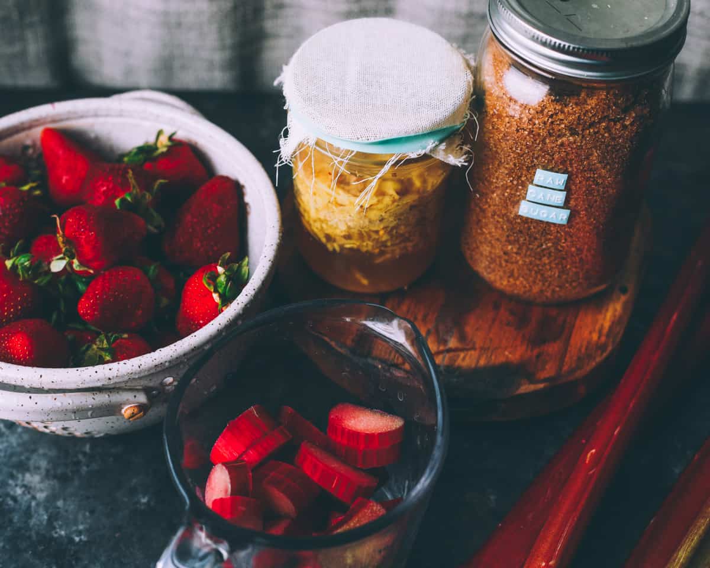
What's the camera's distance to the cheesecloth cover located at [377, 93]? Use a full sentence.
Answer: The distance between the lens and the cheesecloth cover located at [377, 93] is 19.6 inches.
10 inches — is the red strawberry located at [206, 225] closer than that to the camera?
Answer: no
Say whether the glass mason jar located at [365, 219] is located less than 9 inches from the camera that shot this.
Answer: no
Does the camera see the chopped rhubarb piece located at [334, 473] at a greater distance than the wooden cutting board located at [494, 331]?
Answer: no
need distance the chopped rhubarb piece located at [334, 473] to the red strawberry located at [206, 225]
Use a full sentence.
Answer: The segment joining the chopped rhubarb piece located at [334, 473] and the red strawberry located at [206, 225] has a length of 5.4 inches.
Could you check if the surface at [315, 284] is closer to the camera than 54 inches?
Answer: yes
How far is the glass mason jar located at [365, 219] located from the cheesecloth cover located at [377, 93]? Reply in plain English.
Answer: Straight-line distance, the glass mason jar located at [365, 219] to the cheesecloth cover located at [377, 93]: 2.4 inches.
